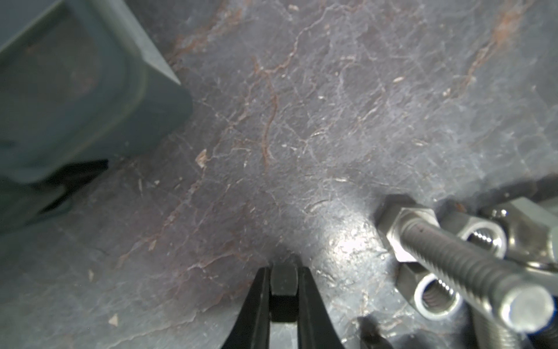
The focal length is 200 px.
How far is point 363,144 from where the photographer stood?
0.093 metres

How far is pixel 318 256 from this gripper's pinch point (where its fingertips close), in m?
0.022

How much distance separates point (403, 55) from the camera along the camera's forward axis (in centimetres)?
9.0

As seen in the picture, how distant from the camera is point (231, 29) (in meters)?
0.085

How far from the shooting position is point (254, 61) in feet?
0.286

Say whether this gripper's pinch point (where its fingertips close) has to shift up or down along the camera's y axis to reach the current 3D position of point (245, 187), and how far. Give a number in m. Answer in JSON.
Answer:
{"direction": "up", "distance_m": 0.043}

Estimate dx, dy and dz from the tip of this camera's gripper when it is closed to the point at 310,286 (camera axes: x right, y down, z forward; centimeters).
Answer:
(1.2, -0.6, -1.4)

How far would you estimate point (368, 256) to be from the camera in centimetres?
9.9

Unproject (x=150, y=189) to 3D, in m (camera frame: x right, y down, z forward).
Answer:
(-0.062, 0.009, 0.091)

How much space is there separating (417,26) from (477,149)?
6.2cm

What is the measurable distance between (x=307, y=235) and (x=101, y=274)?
10.2cm

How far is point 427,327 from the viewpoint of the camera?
10.4cm

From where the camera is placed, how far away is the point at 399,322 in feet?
0.339

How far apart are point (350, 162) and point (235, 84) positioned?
0.063 m

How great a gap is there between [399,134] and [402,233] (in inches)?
1.69

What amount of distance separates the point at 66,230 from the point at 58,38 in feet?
0.260

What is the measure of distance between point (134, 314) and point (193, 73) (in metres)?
0.113

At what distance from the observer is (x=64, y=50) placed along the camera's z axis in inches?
3.23

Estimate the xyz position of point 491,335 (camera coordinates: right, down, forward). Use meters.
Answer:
(0.098, 0.074, 0.092)

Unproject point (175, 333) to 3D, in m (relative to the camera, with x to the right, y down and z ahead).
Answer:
(-0.055, 0.078, 0.099)

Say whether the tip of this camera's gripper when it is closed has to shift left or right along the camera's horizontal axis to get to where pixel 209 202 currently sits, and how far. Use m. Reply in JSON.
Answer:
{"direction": "left", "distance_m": 0.034}

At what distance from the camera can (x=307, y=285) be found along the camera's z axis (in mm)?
80
